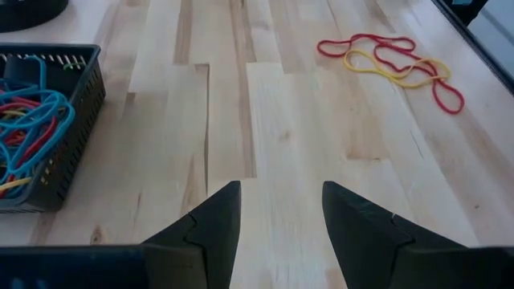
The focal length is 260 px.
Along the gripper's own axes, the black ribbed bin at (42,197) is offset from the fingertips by 6.2 inches left, 1.4 inches down and 2.2 inches forward.
